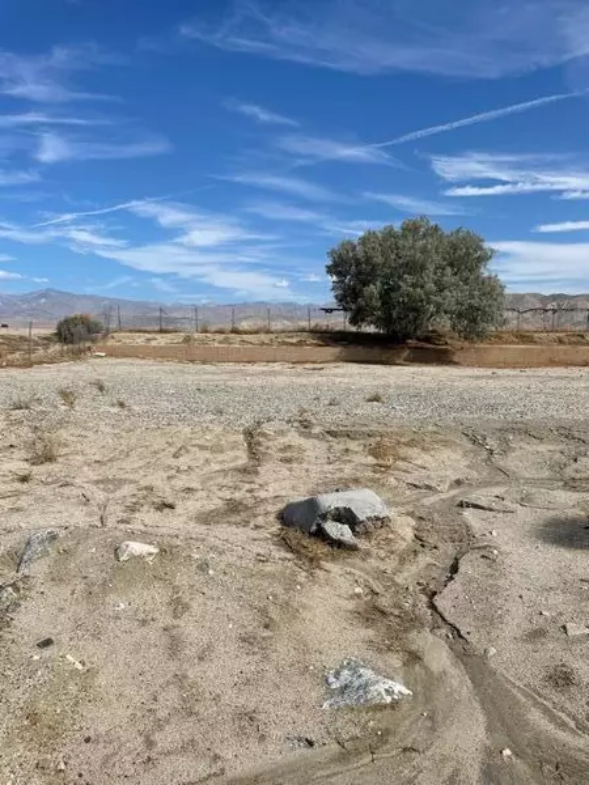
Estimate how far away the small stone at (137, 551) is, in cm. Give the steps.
Opposite edges: (115, 551), (158, 549)
Physical size ≈ 37.5 cm
Size in pixels = √((158 - 115)² + (551 - 549)²) = 43 px
Focal length ≈ 750 px
Depth = focal length × physical size / size in pixels = 750 × 37.5 / 43 = 654.1 cm
